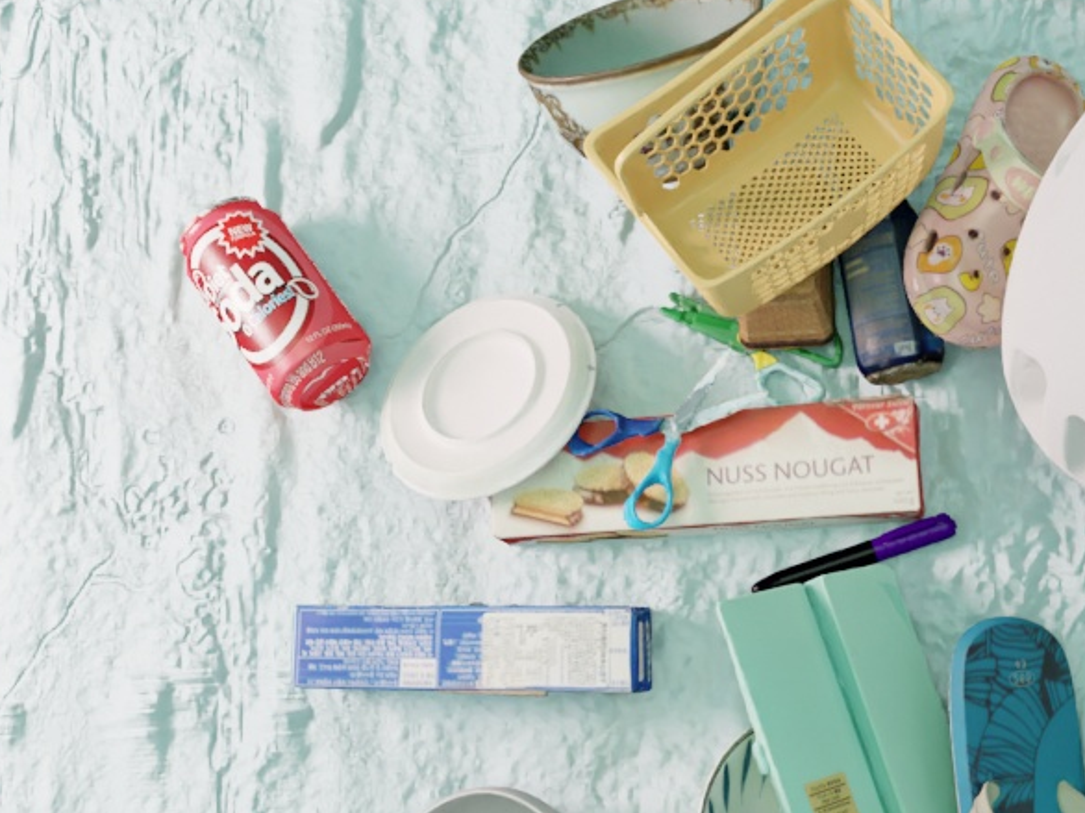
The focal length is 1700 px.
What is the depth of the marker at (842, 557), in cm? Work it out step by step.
Opposite edges: (753, 591), (953, 520)
True span parallel to the image plane: about 13.2 cm
Span in the image = sqrt((953 - 753)^2 + (591 - 520)^2) = 212 px
Depth = focal length * true span / span in the image = 1700 * 13.2 / 212 = 105.8 cm
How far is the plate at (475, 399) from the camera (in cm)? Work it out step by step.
Opposite edges: (386, 397), (592, 397)
True span parallel to the image plane: about 13.3 cm
Span in the image = 592 - 386 = 206 px
Depth = focal length * true span / span in the image = 1700 * 13.3 / 206 = 109.8 cm
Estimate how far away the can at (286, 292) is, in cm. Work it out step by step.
Opposite edges: (209, 210), (342, 398)
True span parallel to the image plane: about 15.4 cm
Span in the image = sqrt((342 - 209)^2 + (398 - 210)^2) = 230 px
Depth = focal length * true span / span in the image = 1700 * 15.4 / 230 = 113.8 cm
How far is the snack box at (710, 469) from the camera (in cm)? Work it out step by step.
Opposite edges: (490, 501), (923, 477)
True span parallel to the image plane: about 27.4 cm
Span in the image = sqrt((923 - 490)^2 + (501 - 477)^2) = 434 px
Depth = focal length * true span / span in the image = 1700 * 27.4 / 434 = 107.3 cm
